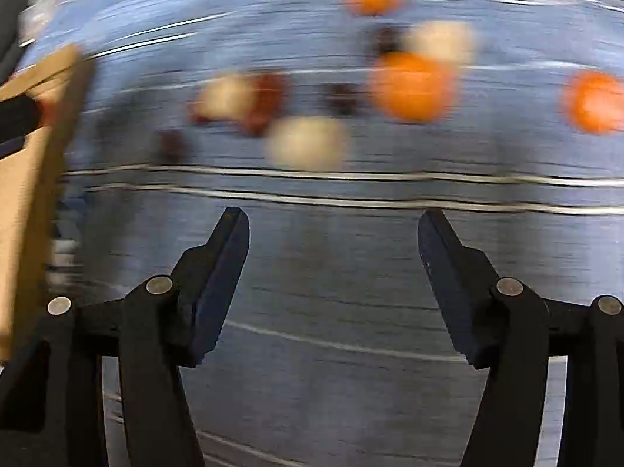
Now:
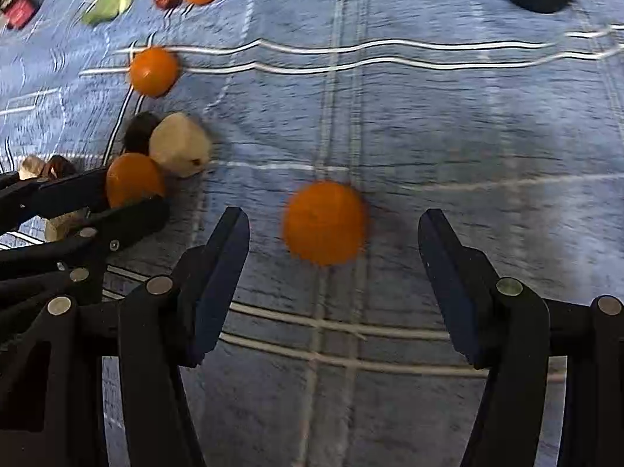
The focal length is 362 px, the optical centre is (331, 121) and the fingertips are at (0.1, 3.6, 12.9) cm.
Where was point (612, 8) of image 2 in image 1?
out of view
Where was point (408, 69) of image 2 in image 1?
[603, 9]
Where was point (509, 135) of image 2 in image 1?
out of view
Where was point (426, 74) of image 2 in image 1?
[615, 14]
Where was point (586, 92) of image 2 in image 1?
out of view
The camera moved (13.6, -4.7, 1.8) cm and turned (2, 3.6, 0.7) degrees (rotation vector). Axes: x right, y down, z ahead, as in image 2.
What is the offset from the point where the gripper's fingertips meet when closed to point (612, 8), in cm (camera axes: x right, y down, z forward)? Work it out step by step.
In image 1: out of view, so can't triangulate
Depth by eye ≈ 16.5 cm
Right of the camera ≈ 17.4 cm
Down from the camera ≈ -7.0 cm
From the fingertips = (right, down, depth) - fingertips = (17.4, -7.0, 16.5) - (0.1, 3.6, 12.9) = (17.3, -10.6, 3.6) cm
Between the fingers? no
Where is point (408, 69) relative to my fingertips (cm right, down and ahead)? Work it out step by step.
In image 1: (603, 9)
Lens distortion: too large to triangulate
Depth by eye ≈ 18.7 cm
Right of the camera = (x - centre x) · depth / focal length = (408 - 331) · 18.7 / 362 = 4.0 cm
Down from the camera = (y - centre y) · depth / focal length = (69 - 121) · 18.7 / 362 = -2.7 cm
From the fingertips = (right, down, depth) - fingertips = (4.0, -2.7, 18.7) - (0.1, 3.6, 12.9) = (3.9, -6.3, 5.8) cm
Between the fingers? no
